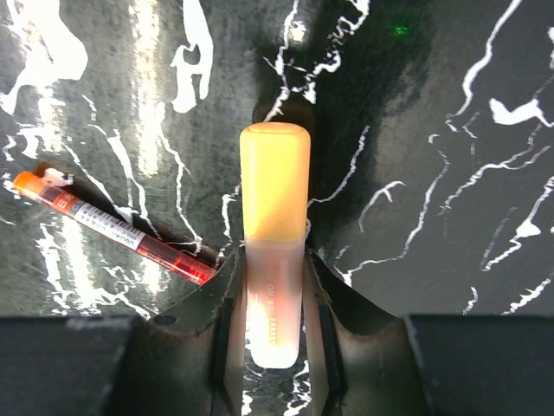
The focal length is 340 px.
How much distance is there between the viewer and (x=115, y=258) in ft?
0.577

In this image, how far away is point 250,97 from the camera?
4.71 inches

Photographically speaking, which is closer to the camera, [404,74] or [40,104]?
[404,74]

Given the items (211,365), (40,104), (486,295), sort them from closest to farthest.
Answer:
(211,365), (40,104), (486,295)

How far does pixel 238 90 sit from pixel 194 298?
7.2 cm

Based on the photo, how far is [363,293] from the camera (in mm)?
164

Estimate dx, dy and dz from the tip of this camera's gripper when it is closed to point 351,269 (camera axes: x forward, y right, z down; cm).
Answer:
(0.8, 3.4, 0.8)

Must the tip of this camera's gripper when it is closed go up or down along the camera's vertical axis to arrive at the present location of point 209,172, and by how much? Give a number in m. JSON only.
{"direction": "up", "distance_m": 0.036}

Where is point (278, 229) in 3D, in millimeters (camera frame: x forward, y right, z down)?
(123, -1, 6)

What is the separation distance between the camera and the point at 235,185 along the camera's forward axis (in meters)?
0.141

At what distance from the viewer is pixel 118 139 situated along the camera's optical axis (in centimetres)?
13.7

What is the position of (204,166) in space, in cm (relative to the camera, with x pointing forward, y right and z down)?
(13.8, -3.1, -1.8)

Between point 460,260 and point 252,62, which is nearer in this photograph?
point 252,62

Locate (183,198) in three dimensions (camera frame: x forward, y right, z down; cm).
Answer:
(14.8, -4.2, -0.6)

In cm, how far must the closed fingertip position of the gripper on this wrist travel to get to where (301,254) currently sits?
2.1

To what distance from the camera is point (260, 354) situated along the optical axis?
153mm

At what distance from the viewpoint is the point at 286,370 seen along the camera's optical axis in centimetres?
21.1

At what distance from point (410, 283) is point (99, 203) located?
14.9 cm

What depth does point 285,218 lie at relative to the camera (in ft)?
0.396

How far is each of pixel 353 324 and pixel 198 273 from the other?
10.7cm

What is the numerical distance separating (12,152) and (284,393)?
207mm

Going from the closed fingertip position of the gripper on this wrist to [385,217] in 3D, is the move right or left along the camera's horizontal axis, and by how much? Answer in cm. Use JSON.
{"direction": "right", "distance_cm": 4.5}

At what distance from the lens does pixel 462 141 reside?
118 millimetres

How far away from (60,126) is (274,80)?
0.300ft

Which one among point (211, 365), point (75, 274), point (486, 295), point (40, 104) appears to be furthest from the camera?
point (75, 274)

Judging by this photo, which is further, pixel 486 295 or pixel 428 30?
pixel 486 295

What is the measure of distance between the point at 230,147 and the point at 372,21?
0.213 feet
